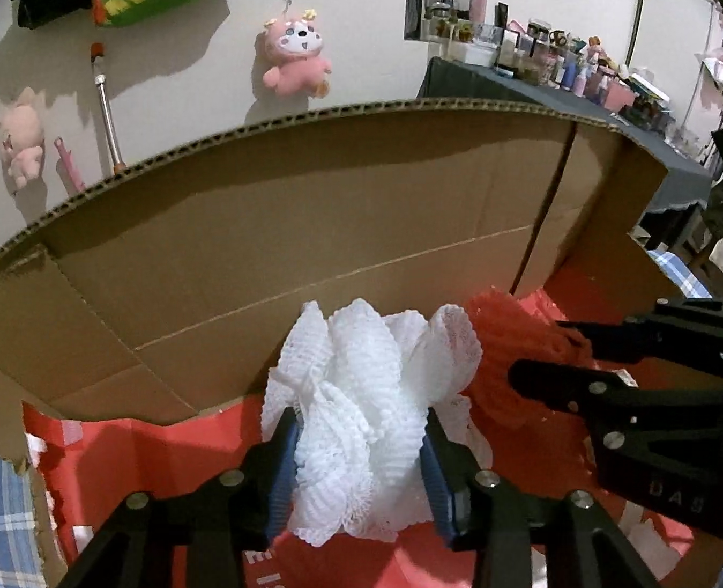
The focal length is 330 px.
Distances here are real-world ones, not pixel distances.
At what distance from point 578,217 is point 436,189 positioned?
125mm

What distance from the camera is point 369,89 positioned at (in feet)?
2.828

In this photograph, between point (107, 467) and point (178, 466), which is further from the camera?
point (178, 466)

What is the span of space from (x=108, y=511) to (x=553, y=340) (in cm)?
22.5

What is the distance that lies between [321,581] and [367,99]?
106.7cm

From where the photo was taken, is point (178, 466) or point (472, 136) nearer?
point (472, 136)

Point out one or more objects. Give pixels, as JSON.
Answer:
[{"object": "white mesh bath puff", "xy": [363, 422]}]

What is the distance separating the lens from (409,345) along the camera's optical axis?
0.382 feet

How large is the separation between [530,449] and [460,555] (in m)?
0.073

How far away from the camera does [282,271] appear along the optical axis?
12.0 cm

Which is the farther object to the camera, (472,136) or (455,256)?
(455,256)

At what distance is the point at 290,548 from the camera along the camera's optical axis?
12.0 cm

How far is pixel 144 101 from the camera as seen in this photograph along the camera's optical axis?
606mm

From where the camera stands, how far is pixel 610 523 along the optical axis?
45 mm

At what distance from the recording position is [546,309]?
219 mm

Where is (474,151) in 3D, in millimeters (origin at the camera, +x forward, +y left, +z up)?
(114, -43, 56)

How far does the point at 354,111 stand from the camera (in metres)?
0.081

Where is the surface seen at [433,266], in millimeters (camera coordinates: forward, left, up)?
(157, -35, 13)
